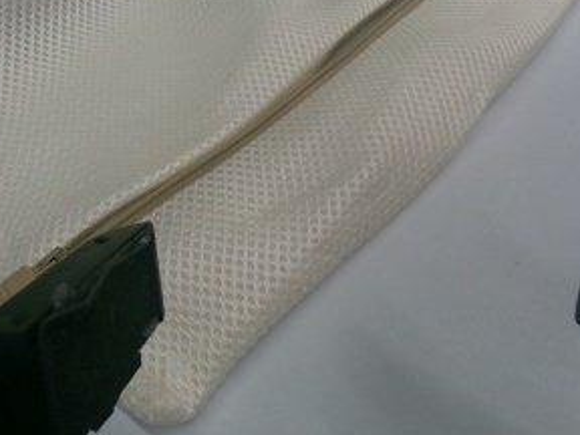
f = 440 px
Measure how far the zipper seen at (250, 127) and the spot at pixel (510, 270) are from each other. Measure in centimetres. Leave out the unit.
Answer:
12.2
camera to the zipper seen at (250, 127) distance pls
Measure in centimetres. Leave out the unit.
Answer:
19.2
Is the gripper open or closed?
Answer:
It looks open.
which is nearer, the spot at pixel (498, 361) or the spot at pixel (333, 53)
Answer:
spot at pixel (498, 361)
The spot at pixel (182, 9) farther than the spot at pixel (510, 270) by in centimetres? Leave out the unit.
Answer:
8.4
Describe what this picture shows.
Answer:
A piece of off-white mesh fabric with a tan zipper, possibly a bag, lies on a pale surface, with a black gripper finger at the lower left.
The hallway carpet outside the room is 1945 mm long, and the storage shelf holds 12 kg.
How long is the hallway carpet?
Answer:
1945 mm
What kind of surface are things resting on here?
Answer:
They are on a plain, pale greyish-white surface.
